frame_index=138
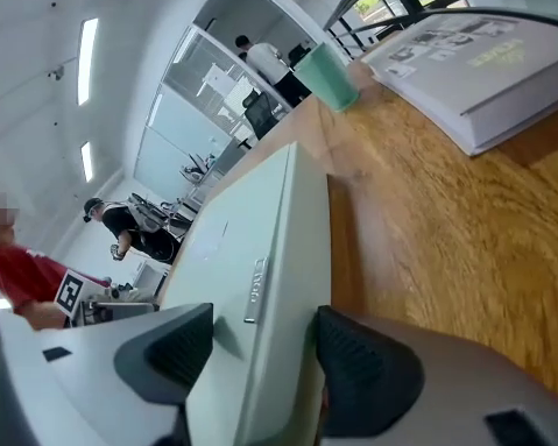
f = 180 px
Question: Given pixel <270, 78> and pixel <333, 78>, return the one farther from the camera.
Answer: pixel <270, 78>

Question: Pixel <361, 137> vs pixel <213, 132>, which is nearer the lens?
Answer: pixel <361, 137>

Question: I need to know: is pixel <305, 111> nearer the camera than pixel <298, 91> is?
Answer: yes

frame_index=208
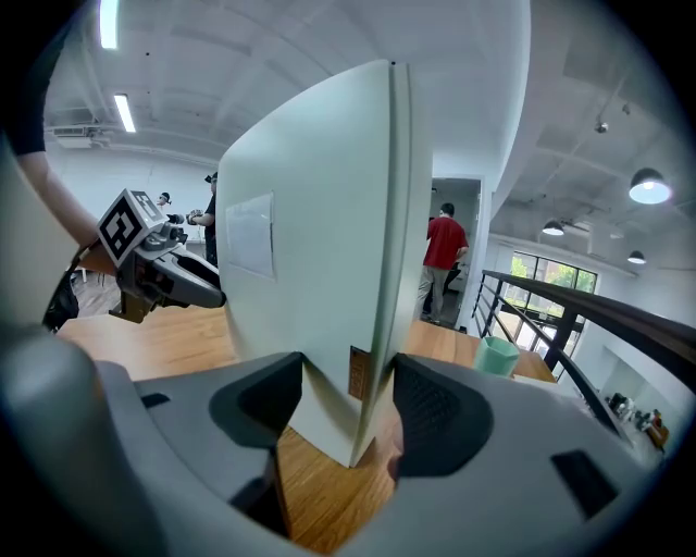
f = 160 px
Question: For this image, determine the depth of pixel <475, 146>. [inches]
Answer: 70.5

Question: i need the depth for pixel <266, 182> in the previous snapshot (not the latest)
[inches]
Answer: 7.1

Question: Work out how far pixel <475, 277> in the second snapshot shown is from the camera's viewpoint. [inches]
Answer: 81.5

